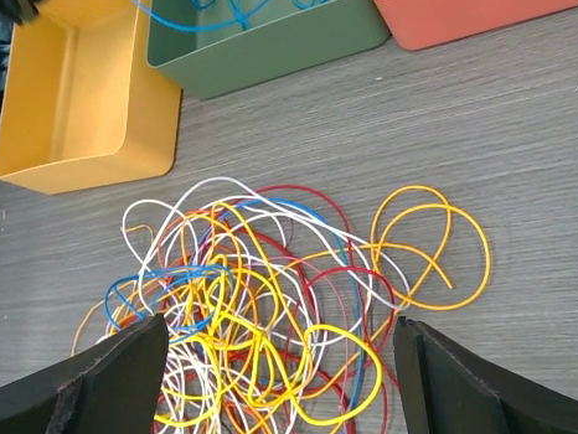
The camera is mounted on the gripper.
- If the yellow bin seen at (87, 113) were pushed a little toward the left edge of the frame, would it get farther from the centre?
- Yes
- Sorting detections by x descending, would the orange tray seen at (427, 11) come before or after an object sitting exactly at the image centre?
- Before
